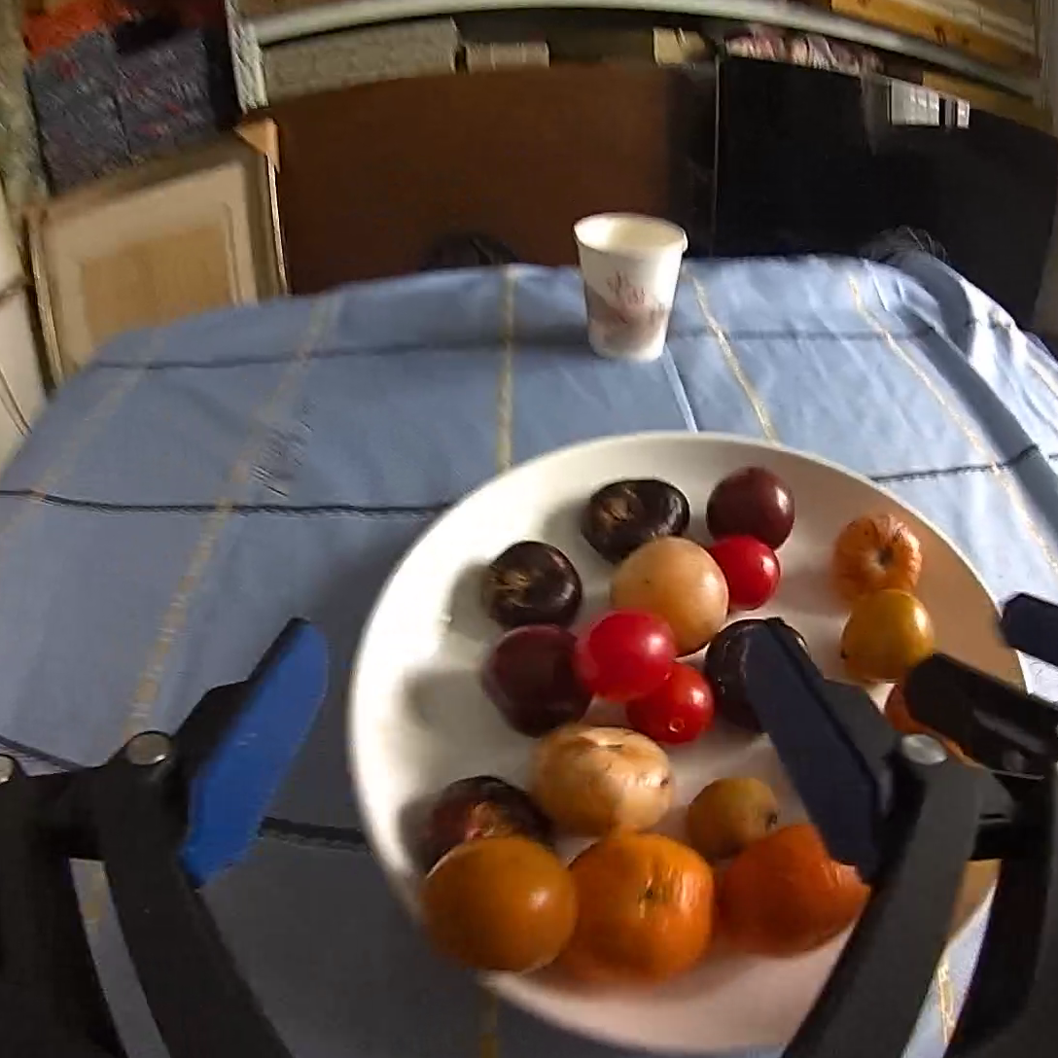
1. gripper aperture needed for the paper cup near (632, 257)? I need it in cm. Number only.
6.1
2. Estimate how far the white plate near (422, 718) lies from the orange near (643, 893) in the physical scene. I need it in cm. Number only.
10.2
3. How far away from the viewer does the paper cup near (632, 257) sit? I need it in cm. Number only.
34.9
4. Need the closer of the orange near (643, 893) and the white plate near (422, 718) to the camera.
orange
